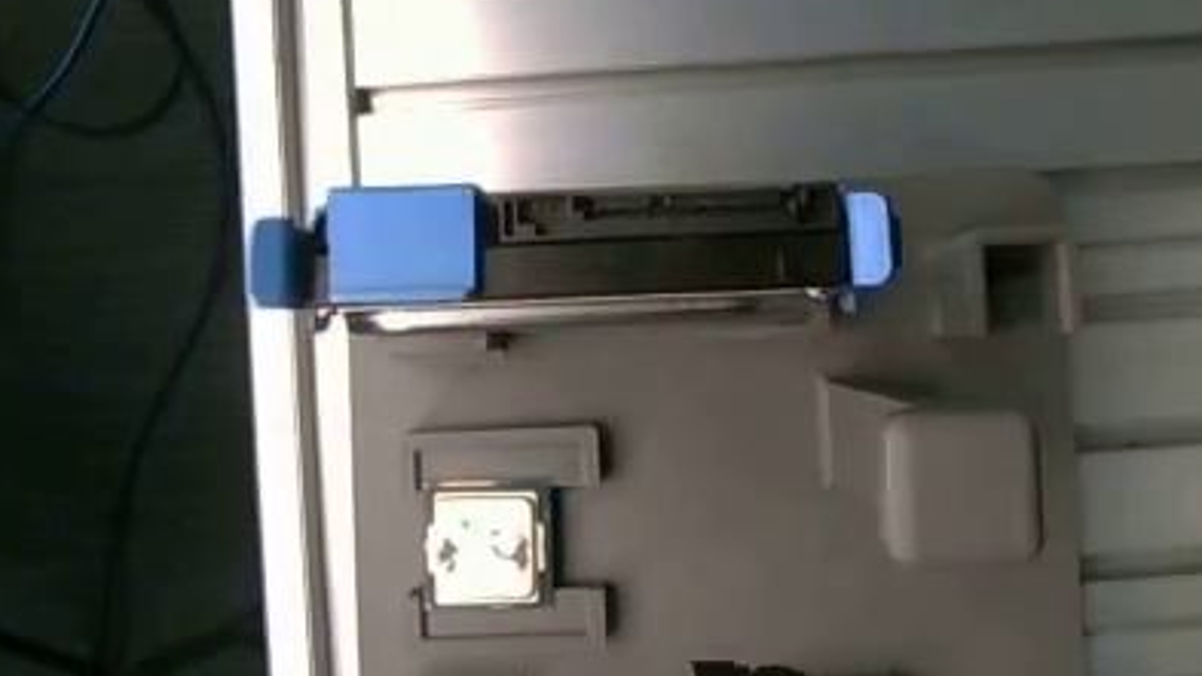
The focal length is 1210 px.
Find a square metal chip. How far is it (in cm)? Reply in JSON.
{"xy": [484, 533], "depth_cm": 35.0}
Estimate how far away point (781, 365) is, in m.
0.365
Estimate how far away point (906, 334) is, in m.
0.366
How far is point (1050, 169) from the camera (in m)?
0.374
